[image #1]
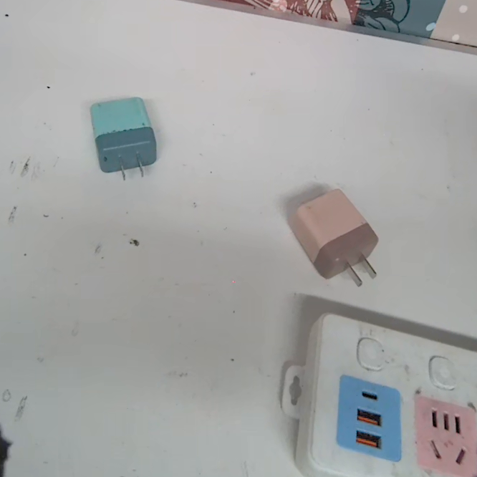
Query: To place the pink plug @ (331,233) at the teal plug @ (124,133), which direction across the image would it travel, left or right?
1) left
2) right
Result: 1
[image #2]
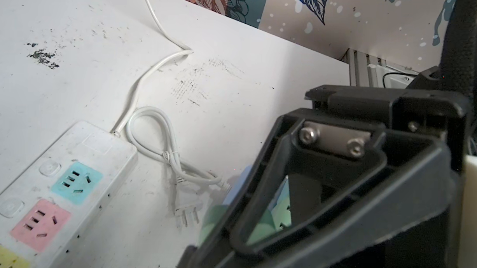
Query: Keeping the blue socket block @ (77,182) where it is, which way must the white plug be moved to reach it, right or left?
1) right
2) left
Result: 2
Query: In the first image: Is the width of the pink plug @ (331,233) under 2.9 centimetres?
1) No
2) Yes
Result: 1
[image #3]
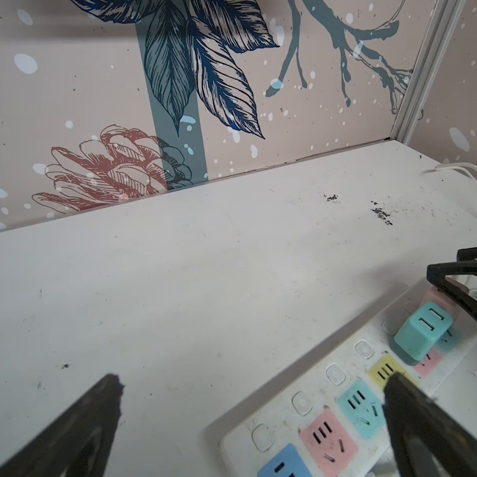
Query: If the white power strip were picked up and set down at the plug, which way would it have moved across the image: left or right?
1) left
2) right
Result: 2
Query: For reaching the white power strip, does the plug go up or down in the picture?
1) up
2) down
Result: 2
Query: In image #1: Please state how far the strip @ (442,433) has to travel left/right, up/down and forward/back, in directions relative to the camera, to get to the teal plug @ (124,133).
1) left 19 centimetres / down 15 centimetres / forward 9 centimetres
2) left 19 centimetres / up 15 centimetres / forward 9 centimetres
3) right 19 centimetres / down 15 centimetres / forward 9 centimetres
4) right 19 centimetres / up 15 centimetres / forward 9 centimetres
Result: 2
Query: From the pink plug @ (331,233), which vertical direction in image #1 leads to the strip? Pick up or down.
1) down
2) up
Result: 1
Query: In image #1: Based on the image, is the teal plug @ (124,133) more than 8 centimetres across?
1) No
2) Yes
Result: 1
